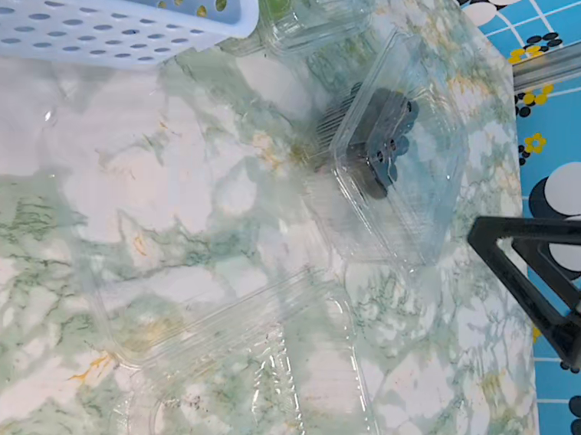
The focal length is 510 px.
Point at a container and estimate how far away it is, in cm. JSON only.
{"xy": [391, 135], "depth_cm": 42.3}
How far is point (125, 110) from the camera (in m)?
0.303
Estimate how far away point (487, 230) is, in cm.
27.1
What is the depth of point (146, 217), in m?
0.304
